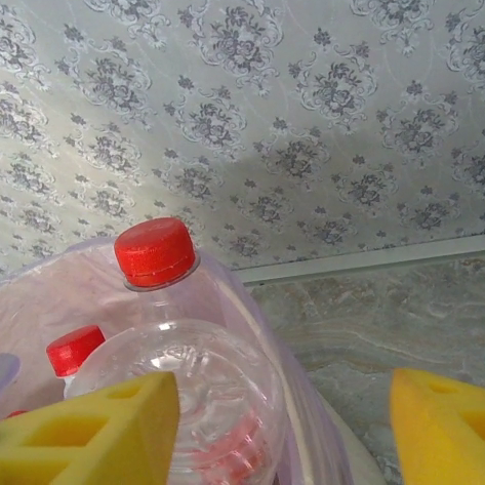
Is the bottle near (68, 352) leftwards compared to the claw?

yep

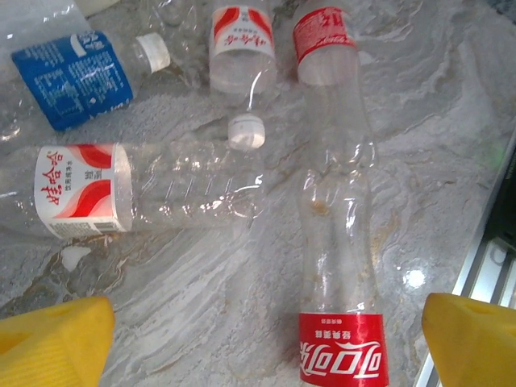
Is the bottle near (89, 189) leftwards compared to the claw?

yep

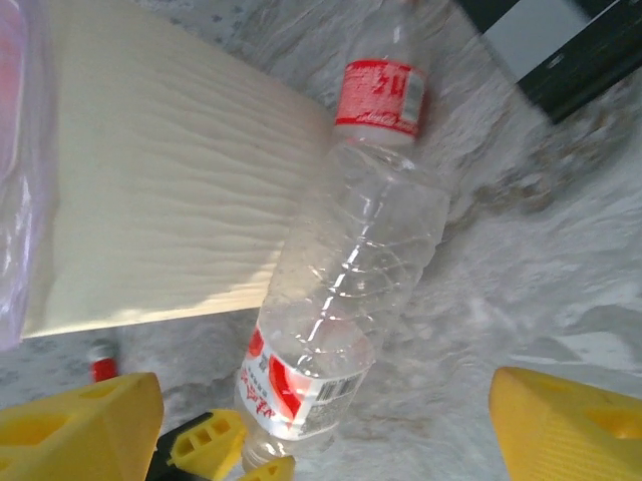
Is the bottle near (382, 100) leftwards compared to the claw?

nope

